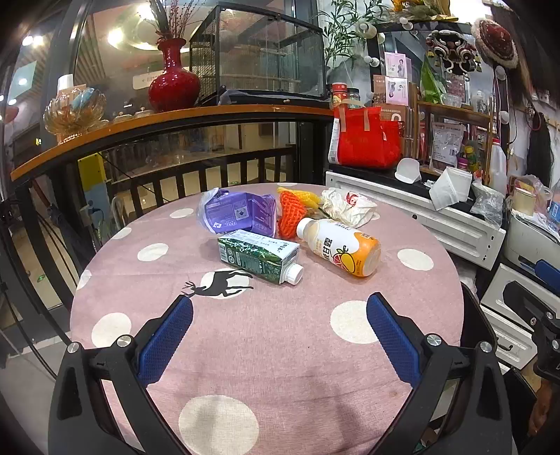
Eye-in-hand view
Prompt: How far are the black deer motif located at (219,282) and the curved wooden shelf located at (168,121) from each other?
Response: 47.2 cm

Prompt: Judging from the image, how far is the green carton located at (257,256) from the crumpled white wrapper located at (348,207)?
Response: 26.9 cm

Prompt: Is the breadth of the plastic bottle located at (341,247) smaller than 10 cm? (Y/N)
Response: Y

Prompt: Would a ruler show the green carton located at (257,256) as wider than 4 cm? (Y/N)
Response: Y

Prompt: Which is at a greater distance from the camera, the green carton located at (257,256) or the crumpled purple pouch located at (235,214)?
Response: the crumpled purple pouch

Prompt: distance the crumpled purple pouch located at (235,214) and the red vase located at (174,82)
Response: 71.4 cm

